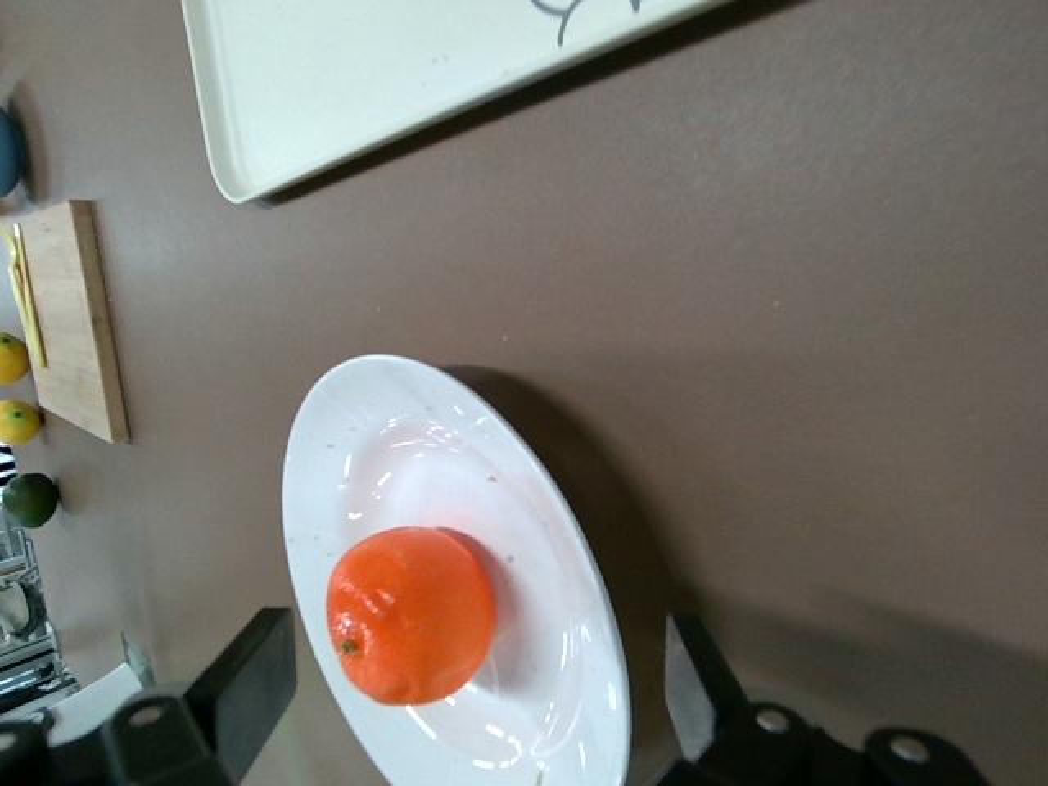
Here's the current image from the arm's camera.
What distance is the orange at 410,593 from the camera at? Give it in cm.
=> The orange at 410,593 sits about 25.1 centimeters away.
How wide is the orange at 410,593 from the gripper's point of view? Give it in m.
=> Around 0.068 meters, I'd say.
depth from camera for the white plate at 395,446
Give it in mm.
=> Estimated at 302 millimeters.
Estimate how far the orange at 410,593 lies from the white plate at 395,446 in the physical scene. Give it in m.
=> It's about 0.076 meters.
